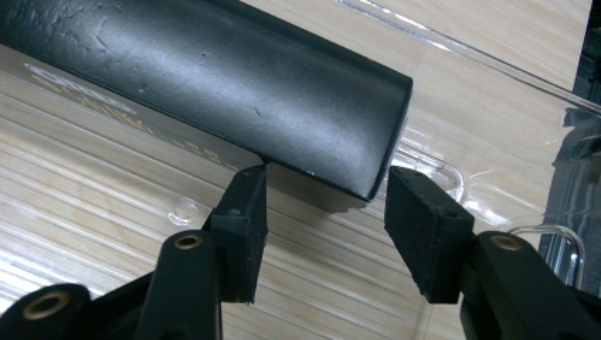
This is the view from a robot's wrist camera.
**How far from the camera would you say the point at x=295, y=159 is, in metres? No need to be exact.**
0.11m.

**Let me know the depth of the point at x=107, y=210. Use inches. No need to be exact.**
6in.

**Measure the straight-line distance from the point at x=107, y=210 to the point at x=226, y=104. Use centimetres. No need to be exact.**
9cm.

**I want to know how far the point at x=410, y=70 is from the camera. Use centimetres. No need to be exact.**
18cm.

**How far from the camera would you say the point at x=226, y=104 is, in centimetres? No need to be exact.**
11cm.

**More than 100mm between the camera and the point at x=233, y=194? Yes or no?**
No.

